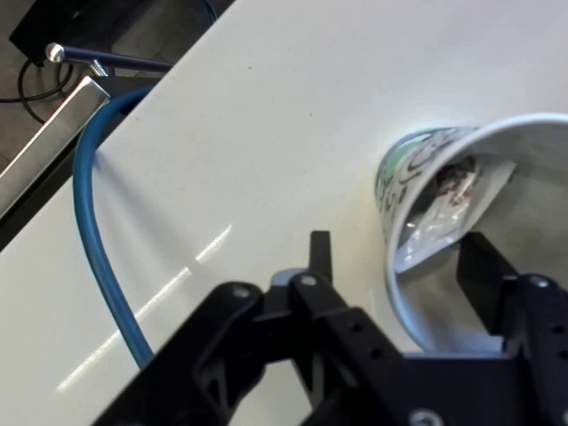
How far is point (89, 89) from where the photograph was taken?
287 millimetres

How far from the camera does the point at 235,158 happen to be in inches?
9.51

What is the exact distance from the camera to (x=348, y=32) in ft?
0.72

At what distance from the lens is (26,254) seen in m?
0.26

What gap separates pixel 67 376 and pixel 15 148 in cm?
105.7

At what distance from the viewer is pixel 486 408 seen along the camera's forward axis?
0.259 feet

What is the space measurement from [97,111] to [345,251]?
16.8 cm

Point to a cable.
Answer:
[84,189]

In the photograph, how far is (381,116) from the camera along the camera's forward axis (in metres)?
0.23

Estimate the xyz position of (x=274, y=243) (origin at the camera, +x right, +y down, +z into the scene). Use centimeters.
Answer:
(-0.5, 1.8, 25.6)

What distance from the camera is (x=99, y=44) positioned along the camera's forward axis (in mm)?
1061

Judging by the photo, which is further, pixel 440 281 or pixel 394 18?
pixel 440 281

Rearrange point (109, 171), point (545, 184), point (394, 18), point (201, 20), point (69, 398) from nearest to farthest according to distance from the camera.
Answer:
point (545, 184) < point (394, 18) < point (109, 171) < point (69, 398) < point (201, 20)

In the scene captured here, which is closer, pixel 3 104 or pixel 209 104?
pixel 209 104

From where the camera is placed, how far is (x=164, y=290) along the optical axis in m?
0.27

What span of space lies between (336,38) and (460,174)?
0.11 metres

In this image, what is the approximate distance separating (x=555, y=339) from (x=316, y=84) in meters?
0.17

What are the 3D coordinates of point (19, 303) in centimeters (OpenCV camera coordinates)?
(-15.7, 5.4, 27.1)

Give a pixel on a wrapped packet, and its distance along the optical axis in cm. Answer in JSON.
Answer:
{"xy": [457, 200], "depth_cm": 14.7}
